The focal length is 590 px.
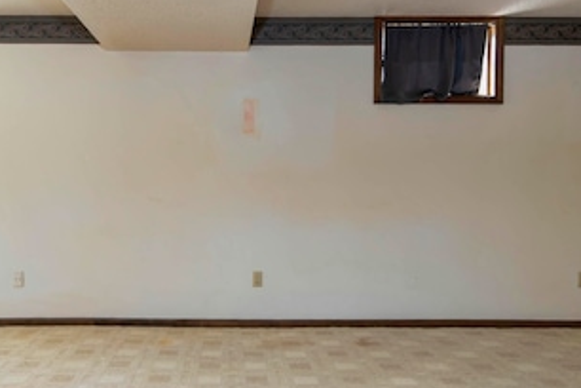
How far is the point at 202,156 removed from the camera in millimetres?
4652

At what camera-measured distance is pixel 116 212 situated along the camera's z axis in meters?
4.57

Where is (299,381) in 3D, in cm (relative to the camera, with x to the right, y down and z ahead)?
(4, 108, 337)

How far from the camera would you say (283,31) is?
15.5 ft

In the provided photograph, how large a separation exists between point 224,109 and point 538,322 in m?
2.99

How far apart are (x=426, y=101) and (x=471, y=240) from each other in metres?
1.15

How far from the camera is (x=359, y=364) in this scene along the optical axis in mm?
3731

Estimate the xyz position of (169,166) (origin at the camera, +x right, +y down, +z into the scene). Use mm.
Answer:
(-965, -215, 4625)

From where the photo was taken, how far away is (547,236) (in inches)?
194

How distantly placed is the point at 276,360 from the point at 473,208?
2.11m

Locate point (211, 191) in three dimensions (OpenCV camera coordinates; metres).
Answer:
(-0.64, -0.02, 4.66)

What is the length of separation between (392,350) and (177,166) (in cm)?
211

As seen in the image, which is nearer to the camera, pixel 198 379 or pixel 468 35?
pixel 198 379

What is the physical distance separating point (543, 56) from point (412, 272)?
1.96 m

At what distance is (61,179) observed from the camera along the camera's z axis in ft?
14.8

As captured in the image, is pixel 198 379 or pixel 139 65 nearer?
pixel 198 379

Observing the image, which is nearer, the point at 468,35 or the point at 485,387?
the point at 485,387

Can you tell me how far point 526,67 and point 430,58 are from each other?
2.52 feet

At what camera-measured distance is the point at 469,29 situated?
4.87m

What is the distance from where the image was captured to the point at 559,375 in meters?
3.64

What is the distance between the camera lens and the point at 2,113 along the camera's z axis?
176 inches
